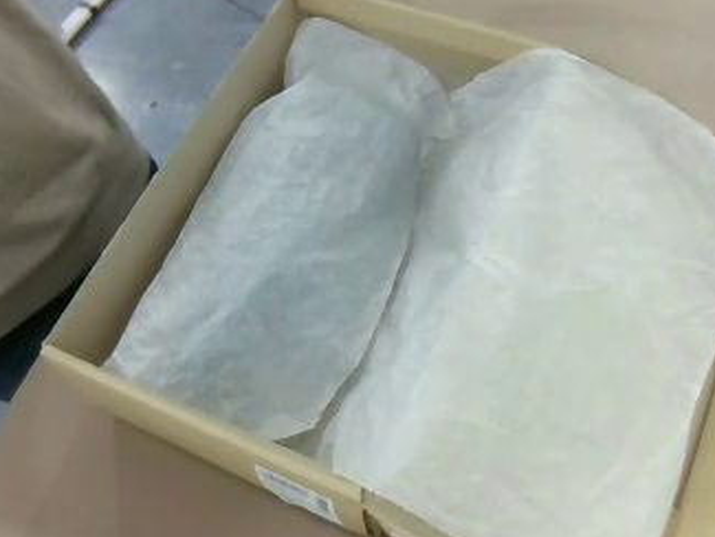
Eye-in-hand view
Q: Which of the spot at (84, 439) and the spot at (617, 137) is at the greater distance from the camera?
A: The spot at (84, 439).
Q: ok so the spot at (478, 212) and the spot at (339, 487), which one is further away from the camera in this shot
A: The spot at (478, 212).
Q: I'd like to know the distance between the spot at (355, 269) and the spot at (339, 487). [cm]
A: ~14.6 cm.
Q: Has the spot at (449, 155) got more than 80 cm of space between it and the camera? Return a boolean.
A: False
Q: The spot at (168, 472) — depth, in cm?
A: ~51.8 cm.
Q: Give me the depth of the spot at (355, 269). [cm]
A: ~47.5 cm.
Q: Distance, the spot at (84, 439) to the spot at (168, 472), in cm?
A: ~7.0 cm.
